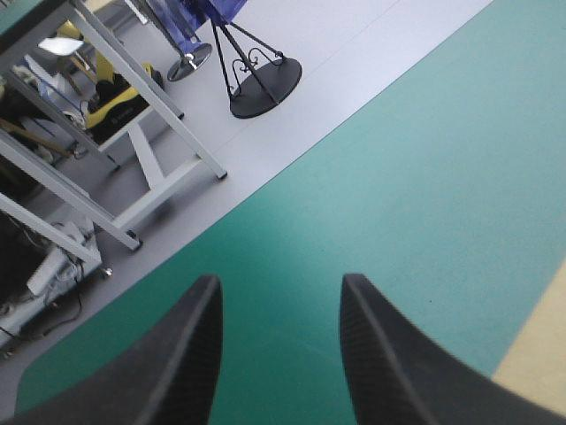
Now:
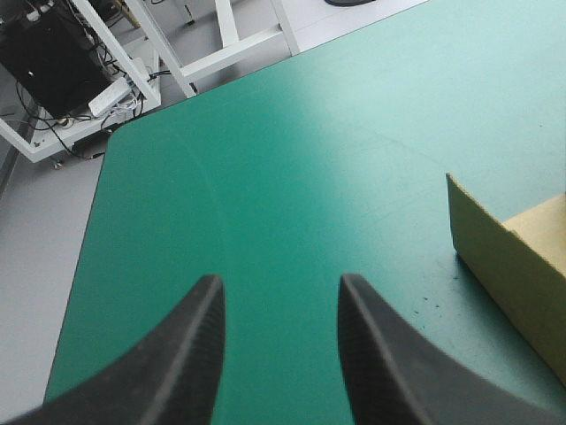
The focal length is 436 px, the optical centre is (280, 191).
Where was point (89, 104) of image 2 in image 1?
[27, 284]
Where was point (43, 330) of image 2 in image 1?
out of view
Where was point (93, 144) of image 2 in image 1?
[40, 323]
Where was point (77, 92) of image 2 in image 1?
[12, 277]
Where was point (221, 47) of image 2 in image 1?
[148, 188]
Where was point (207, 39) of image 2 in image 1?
[135, 180]
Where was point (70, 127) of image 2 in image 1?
[13, 313]
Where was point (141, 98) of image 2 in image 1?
[80, 263]
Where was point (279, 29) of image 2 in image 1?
[198, 158]
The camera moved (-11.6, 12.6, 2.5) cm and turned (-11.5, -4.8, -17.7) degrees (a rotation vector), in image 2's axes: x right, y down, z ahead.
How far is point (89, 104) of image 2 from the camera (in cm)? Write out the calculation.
Match in image 1: (27, 284)
Lens distortion: small
Corrected for the turn = (27, 284) rotated by (11.5, 4.8, 17.7) degrees = (72, 123)
Disparity in y = 123 - 104 = 19 px
Pixels from centre = 123 - 191 = -68 px
Depth = (focal length × move down - pixels from centre × move ahead) / disparity = (436 × 12.6 - (-68) × 2.5) / 19 = (5493.6 - (-170)) / 19 = 5663.6 / 19 = 298.1 cm
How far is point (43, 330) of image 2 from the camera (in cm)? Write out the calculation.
Match in image 1: out of view, so can't triangulate
Depth by eye ≈ 209.6 cm
